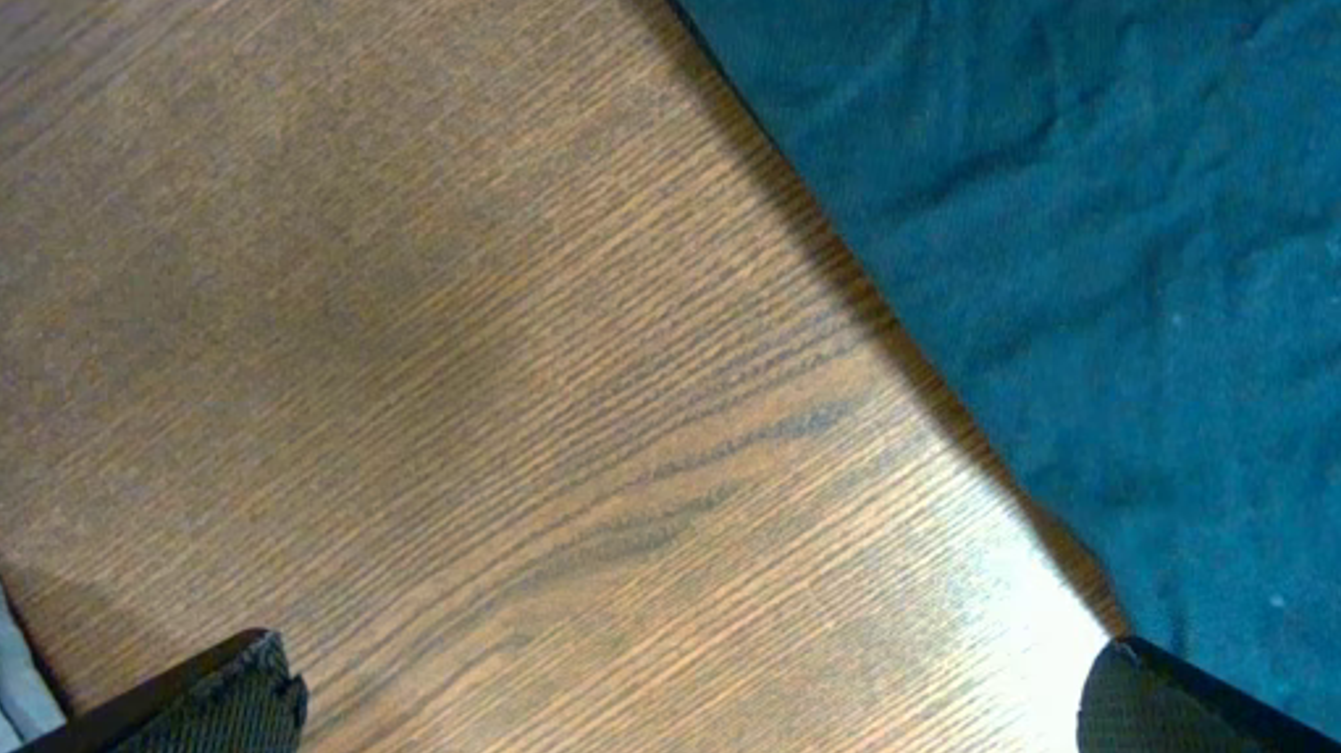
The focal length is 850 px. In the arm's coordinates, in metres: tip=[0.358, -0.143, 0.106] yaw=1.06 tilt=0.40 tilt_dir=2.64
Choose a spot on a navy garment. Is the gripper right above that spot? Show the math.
Navy garment: at (1148, 119)
Spot straight below the gripper: (691, 493)
Error right in the picture ≈ 0.100 m
Error up in the picture ≈ 0.087 m
Picture right, in the arm's axes = (cos(yaw), sin(yaw)) = (cos(1.06), sin(1.06)) = (0.489, 0.872)
Picture up, in the arm's axes = (-sin(yaw), cos(yaw)) = (-0.872, 0.489)
Move = error right × picture right + error up × picture up = 0.100 × (0.489, 0.872) + 0.087 × (-0.872, 0.489) = (-0.027, 0.130) m
Target = tip + move = (0.358, -0.143) + (-0.027, 0.130) = (0.331, -0.013) m
Distance to move = √((-0.027)² + 0.130²) = 0.133 m
Lined up (within 0.02 m)? 0.133 ≥ 0.02, so no
